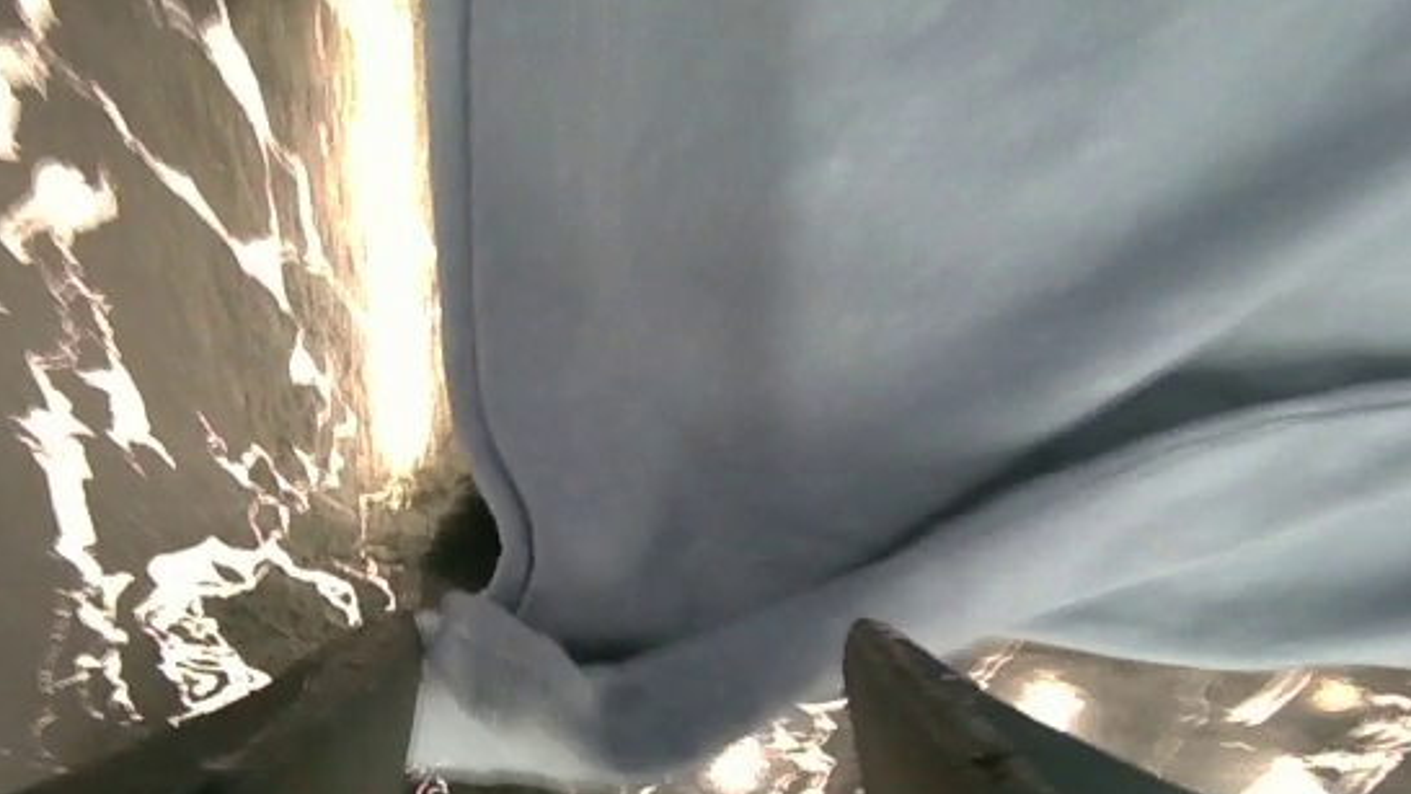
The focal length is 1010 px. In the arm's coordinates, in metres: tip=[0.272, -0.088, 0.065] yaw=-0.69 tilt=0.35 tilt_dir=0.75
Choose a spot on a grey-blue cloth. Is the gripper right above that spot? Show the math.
Grey-blue cloth: at (954, 259)
Spot straight below the gripper: (621, 452)
Gap right in the picture ≈ 0.060 m
Gap up in the picture ≈ 0.039 m
Picture right, in the arm's axes = (cos(yaw), sin(yaw)) = (cos(-0.69), sin(-0.69)) = (0.771, -0.637)
Picture up, in the arm's axes = (-sin(yaw), cos(yaw)) = (0.637, 0.771)
Move = gap right * picture right + gap up * picture up = 0.060 * (0.771, -0.637) + 0.039 * (0.637, 0.771) = (0.071, -0.008) m
New position = tip + move = (0.272, -0.088) + (0.071, -0.008) = (0.343, -0.096) m
Distance to move = sqrt(0.071^2 + (-0.008)^2) = 0.071 m
Lined up (within 0.02 m)? 0.071 >= 0.02, so no
